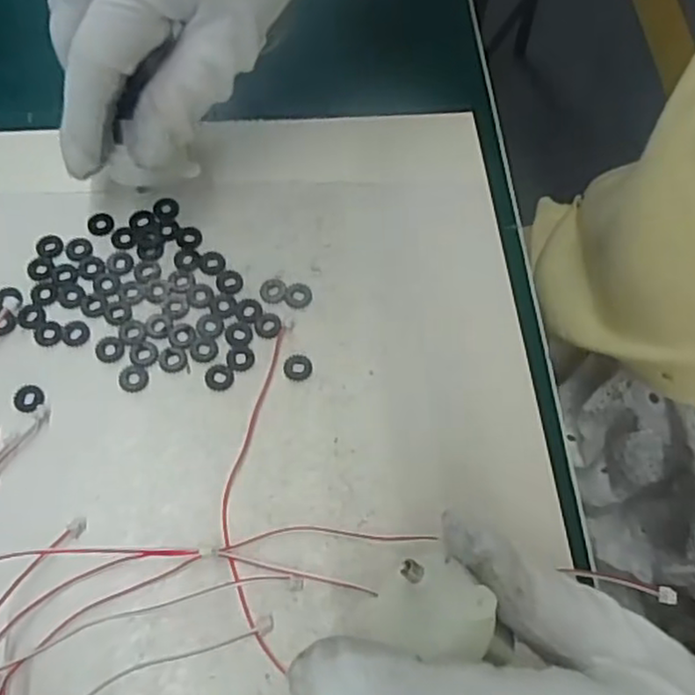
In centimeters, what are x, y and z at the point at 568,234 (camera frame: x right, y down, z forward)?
(12.7, -6.6, 41.3)

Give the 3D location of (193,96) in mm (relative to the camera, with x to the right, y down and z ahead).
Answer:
(-56, -90, 245)

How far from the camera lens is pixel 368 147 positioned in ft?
1.018

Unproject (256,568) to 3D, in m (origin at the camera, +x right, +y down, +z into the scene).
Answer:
(-0.031, 0.074, 0.227)

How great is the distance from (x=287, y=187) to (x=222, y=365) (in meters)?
0.086

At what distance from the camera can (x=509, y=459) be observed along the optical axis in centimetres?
25.4

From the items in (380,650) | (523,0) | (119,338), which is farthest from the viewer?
(523,0)

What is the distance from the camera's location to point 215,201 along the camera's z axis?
0.947 feet

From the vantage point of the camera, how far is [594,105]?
1316 millimetres

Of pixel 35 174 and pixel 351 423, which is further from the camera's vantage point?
pixel 35 174

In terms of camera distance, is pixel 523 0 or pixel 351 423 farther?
pixel 523 0

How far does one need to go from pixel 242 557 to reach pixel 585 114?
129.5 cm

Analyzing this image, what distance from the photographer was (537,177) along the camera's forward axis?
1386 mm

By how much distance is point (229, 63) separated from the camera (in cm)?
24.8

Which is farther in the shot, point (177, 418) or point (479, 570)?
point (177, 418)

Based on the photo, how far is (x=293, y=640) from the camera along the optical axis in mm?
219

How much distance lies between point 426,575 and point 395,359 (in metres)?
0.099

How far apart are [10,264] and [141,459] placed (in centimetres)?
9.9

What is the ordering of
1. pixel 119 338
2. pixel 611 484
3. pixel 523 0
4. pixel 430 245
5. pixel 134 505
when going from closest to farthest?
pixel 134 505 → pixel 119 338 → pixel 430 245 → pixel 611 484 → pixel 523 0

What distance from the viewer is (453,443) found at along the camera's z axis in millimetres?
252

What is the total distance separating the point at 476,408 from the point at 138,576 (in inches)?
5.31

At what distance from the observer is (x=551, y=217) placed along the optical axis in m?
0.475

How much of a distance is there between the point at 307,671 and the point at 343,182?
20.5 cm
